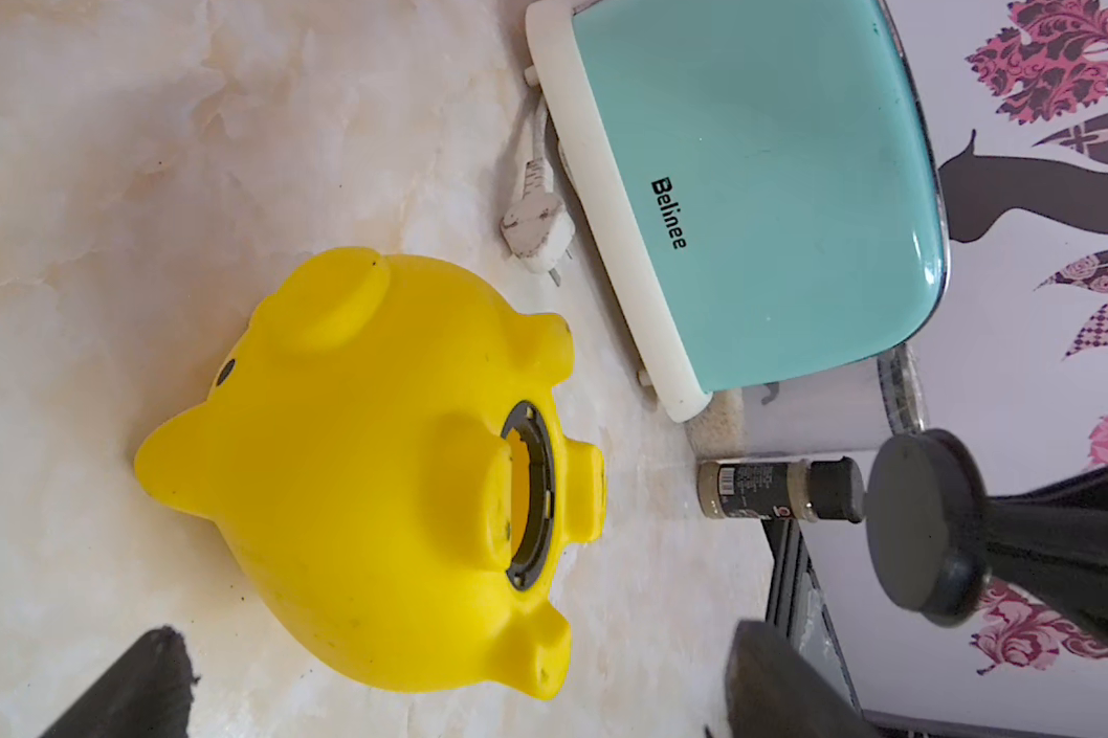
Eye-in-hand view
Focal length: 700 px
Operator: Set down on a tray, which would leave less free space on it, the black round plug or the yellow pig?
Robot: the yellow pig
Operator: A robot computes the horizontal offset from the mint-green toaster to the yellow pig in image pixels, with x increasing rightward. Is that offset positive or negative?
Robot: negative
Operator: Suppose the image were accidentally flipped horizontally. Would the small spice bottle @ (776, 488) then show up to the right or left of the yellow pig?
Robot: left
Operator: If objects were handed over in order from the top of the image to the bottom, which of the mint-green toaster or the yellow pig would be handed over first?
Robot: the mint-green toaster
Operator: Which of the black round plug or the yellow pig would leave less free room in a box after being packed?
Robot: the yellow pig
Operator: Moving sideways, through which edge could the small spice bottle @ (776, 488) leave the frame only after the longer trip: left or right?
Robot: left
